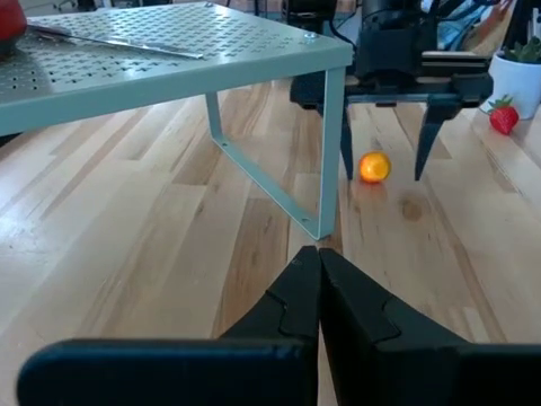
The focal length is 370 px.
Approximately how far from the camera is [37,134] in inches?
18.95

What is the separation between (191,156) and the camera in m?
0.43

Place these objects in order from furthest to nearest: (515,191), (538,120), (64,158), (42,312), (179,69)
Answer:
(538,120) → (64,158) → (515,191) → (42,312) → (179,69)

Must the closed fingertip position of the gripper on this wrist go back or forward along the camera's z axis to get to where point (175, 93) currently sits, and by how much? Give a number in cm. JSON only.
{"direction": "forward", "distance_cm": 7.0}

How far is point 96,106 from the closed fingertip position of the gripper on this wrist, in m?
0.12

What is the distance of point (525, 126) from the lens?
47.2 cm

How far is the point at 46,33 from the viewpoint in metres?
0.24

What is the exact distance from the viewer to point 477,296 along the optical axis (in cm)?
25.0

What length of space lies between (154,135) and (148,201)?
147 millimetres

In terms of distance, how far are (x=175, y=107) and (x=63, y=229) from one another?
0.932ft

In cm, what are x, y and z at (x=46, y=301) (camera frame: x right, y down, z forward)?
(-15.7, 6.9, 25.8)

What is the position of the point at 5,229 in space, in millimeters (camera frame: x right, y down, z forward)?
(-233, 23, 324)

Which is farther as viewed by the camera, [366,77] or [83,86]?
[366,77]

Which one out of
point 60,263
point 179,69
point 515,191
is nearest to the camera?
point 179,69

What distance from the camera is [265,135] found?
46.6 cm

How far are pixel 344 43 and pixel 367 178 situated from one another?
0.564 ft

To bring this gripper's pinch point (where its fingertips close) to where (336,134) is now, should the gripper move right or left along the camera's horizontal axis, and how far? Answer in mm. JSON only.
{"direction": "right", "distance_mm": 31}

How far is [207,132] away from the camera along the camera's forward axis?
0.48m

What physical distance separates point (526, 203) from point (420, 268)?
0.496ft

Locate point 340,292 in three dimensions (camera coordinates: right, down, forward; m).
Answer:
(0.015, 0.019, 0.076)

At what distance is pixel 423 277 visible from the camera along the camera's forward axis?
0.27 m

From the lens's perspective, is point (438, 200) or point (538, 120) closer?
point (438, 200)

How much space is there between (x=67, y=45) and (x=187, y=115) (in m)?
0.30

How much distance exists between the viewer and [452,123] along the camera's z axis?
48.5 cm

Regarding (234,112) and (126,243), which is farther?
(234,112)

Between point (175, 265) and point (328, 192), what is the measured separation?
13.0cm

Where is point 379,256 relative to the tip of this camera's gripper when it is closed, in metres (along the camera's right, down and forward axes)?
(0.073, 0.022, 0.177)
